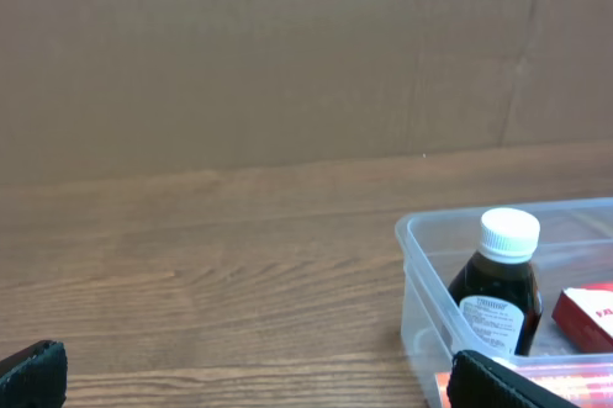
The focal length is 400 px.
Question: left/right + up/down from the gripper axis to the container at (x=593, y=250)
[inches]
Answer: 10 in to the right, 3 in down.

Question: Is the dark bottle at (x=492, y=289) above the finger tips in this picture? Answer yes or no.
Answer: Yes.

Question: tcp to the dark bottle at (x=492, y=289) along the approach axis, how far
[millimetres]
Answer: 123 mm.

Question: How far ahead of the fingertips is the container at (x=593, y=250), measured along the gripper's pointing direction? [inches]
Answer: 7 in.

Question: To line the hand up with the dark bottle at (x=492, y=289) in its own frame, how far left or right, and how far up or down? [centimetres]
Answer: 14 cm to the right, 7 cm down.

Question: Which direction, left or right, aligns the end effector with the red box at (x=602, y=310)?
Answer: Right.

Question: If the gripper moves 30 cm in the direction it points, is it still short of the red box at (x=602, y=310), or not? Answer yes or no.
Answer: No.

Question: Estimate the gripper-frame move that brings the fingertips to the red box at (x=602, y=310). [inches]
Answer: 9 in to the right, 4 in down, 6 in forward.

